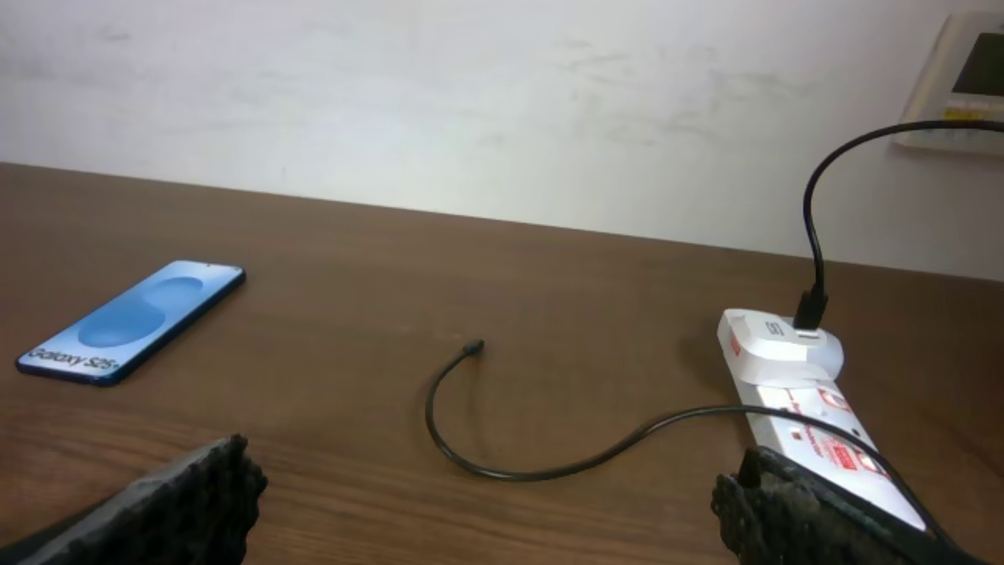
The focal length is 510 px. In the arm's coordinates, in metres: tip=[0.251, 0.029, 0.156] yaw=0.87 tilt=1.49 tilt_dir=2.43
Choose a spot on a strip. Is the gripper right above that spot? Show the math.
Strip: pixel (800, 404)
Spot straight below the gripper: below the picture
Error right in the picture: about 0.206 m
Error up in the picture: about 0.183 m
Picture right, in the arm's axes = (cos(yaw), sin(yaw)) = (cos(0.87), sin(0.87)) = (0.645, 0.764)
Picture up, in the arm's axes = (-sin(yaw), cos(yaw)) = (-0.764, 0.645)
Move = error right * picture right + error up * picture up = 0.206 * (0.645, 0.764) + 0.183 * (-0.764, 0.645) = (-0.007, 0.275) m
Target = tip + move = (0.251, 0.029) + (-0.007, 0.275) = (0.244, 0.304) m
Length of the move = sqrt((-0.007)^2 + 0.275^2) = 0.275 m
Lined up (within 0.02 m)? 0.275 >= 0.02, so no
